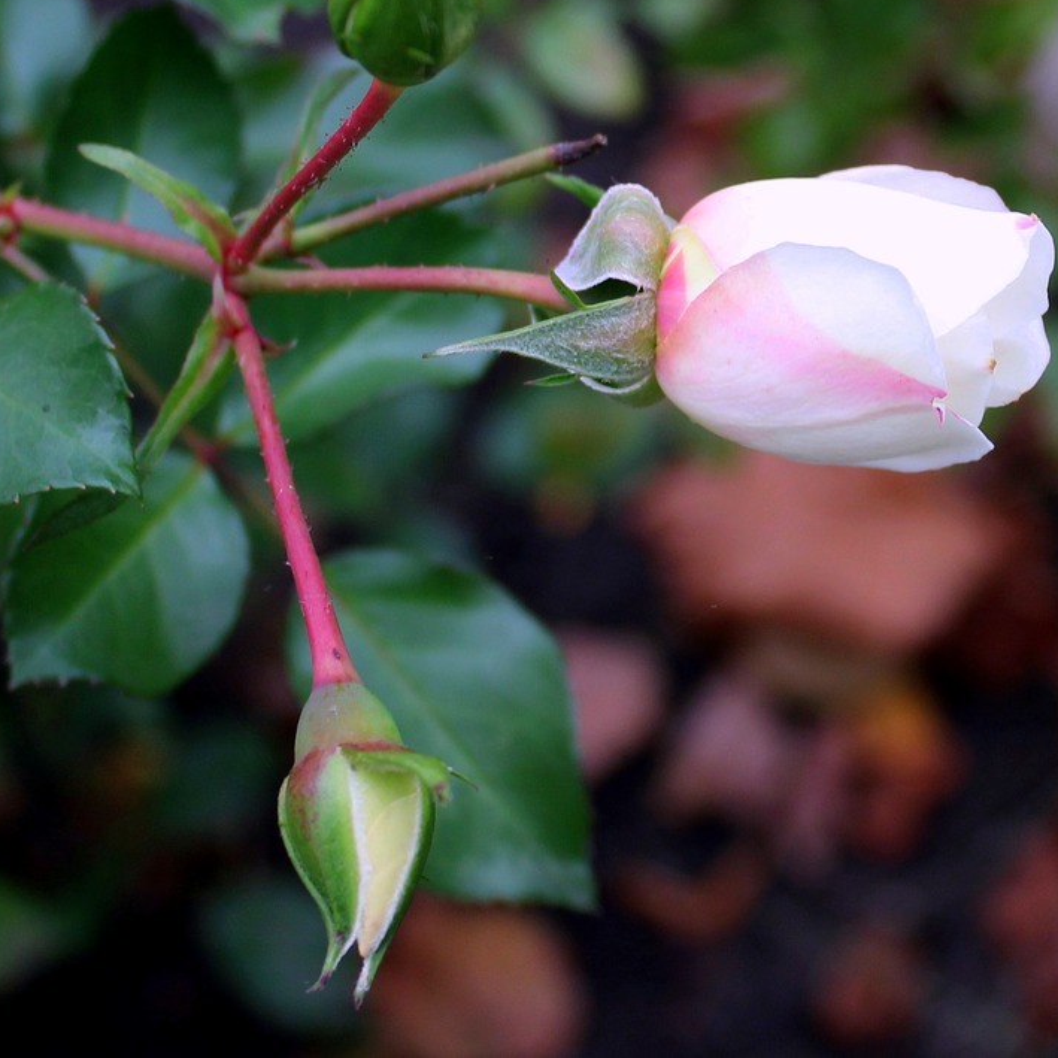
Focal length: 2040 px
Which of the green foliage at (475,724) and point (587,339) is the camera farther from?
The green foliage at (475,724) is the farther one.
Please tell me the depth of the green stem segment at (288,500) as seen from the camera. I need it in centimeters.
Approximately 20.3 centimeters.
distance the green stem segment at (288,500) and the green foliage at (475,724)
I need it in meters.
I get 0.057 meters.
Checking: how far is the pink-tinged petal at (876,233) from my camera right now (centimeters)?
19.3 centimeters.
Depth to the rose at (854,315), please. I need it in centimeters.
Looks like 18.8 centimeters.
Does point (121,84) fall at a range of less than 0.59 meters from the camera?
yes
